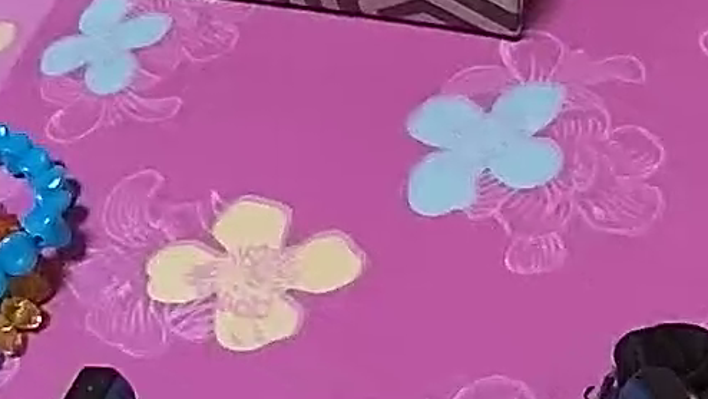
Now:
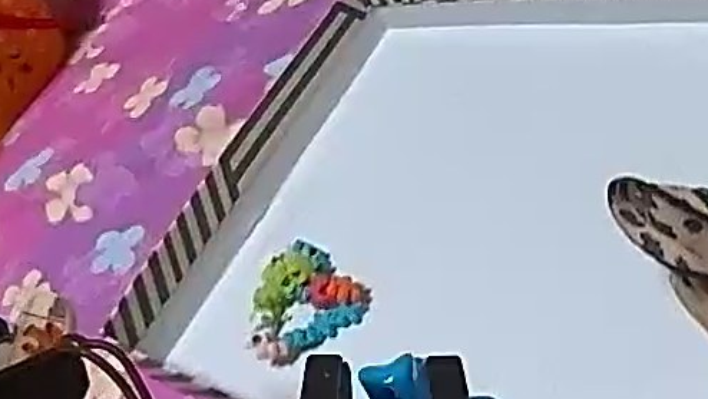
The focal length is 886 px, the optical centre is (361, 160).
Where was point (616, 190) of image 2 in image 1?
out of view
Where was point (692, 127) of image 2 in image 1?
out of view
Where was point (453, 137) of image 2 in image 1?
out of view
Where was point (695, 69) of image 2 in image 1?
out of view
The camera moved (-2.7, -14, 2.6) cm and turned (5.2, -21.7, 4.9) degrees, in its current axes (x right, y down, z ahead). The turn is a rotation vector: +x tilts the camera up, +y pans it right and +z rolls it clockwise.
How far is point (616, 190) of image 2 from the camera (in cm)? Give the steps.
Match in image 1: out of view, so can't triangulate
Depth by eye ≈ 25.4 cm
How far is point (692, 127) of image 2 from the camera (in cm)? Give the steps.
Match in image 1: out of view, so can't triangulate
Depth by eye ≈ 32.2 cm
